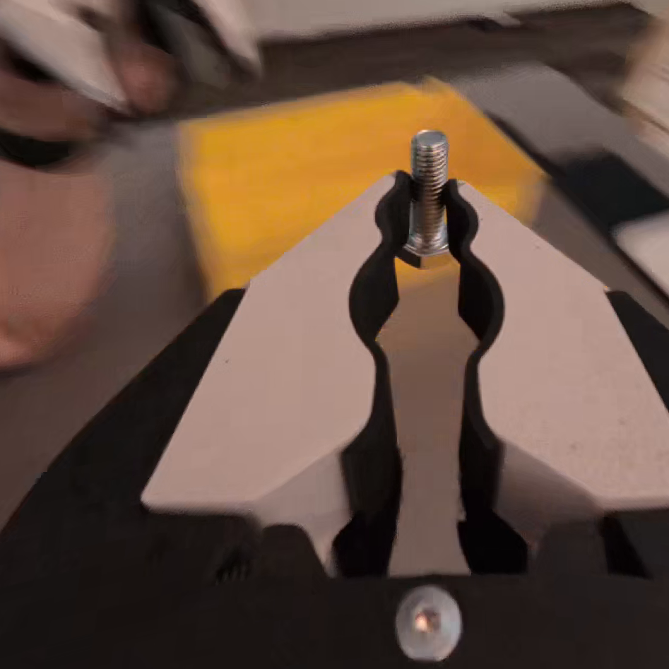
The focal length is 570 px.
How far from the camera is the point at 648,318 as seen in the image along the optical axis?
0.081 m

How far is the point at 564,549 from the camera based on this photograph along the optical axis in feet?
0.197

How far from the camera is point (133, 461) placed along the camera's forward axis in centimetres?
7.7

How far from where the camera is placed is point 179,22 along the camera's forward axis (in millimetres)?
239

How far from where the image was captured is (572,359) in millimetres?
78

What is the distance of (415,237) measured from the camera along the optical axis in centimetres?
14.0

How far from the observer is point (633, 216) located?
1.880 feet

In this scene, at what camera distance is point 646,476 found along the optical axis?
0.211ft

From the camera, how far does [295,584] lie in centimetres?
6.0
